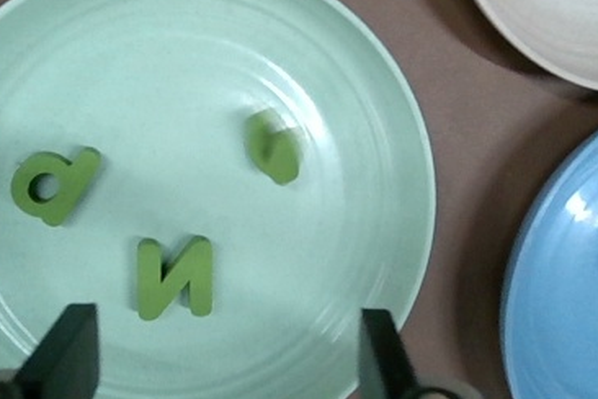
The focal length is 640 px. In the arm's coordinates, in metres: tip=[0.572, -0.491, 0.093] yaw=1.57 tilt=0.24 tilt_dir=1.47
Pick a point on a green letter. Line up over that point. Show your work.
Green letter: pixel (159, 285)
Spot straight below the gripper: (190, 251)
Error right in the picture: about -0.013 m
Error up in the picture: about -0.013 m
Picture right, in the arm's axes = (cos(yaw), sin(yaw)) = (cos(1.57), sin(1.57)) = (0.001, 1.000)
Picture up, in the arm's axes = (-sin(yaw), cos(yaw)) = (-1.000, 0.001)
Move = error right * picture right + error up * picture up = -0.013 * (0.001, 1.000) + (-0.013) * (-1.000, 0.001) = (0.013, -0.013) m
New position = tip + move = (0.572, -0.491) + (0.013, -0.013) = (0.585, -0.504) m
Distance to move = sqrt(0.013^2 + (-0.013)^2) = 0.018 m
Lined up already (within 0.02 m)? 0.018 < 0.02, so yes
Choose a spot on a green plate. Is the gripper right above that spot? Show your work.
Green plate: pixel (141, 56)
Spot straight below the gripper: (190, 251)
Error right in the picture: about -0.015 m
Error up in the picture: about 0.076 m
Picture right, in the arm's axes = (cos(yaw), sin(yaw)) = (cos(1.57), sin(1.57)) = (0.001, 1.000)
Picture up, in the arm's axes = (-sin(yaw), cos(yaw)) = (-1.000, 0.001)
Move = error right * picture right + error up * picture up = -0.015 * (0.001, 1.000) + 0.076 * (-1.000, 0.001) = (-0.076, -0.015) m
New position = tip + move = (0.572, -0.491) + (-0.076, -0.015) = (0.496, -0.506) m
Distance to move = sqrt((-0.076)^2 + (-0.015)^2) = 0.077 m
Lined up (within 0.02 m)? 0.077 >= 0.02, so no
